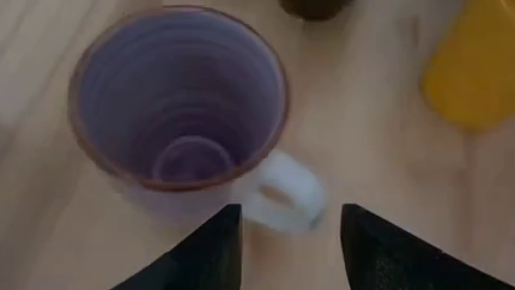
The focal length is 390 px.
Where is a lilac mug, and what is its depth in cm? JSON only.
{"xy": [180, 100], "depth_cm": 21.4}
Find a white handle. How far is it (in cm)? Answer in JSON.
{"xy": [286, 176], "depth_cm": 16.1}
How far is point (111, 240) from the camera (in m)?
0.226
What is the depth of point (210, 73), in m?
0.195
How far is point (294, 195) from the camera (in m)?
0.164
